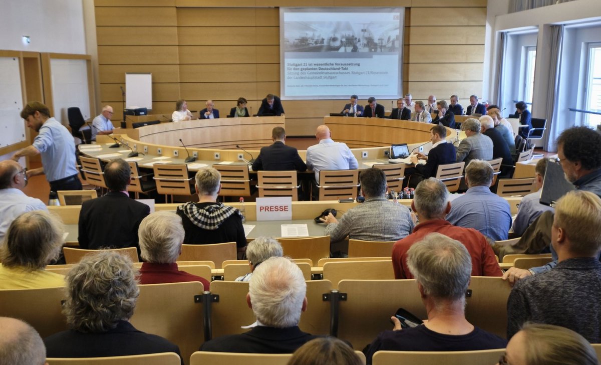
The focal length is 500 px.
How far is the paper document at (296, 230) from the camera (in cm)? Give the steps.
Edge pixels: (280, 231), (308, 230)
Real size across the view ≈ 21.1 cm
Apparent size = √((308 - 280)² + (231 - 230)²) = 28 px
Distance = focal length · real size / apparent size = 500 · 21.1 / 28 = 376.8 cm
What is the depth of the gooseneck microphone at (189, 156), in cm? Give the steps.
Edge pixels: (179, 139), (195, 160)
Real size across the view ≈ 38.1 cm
Apparent size = √((195 - 179)² + (160 - 139)²) = 26 px
Distance = focal length · real size / apparent size = 500 · 38.1 / 26 = 732.7 cm
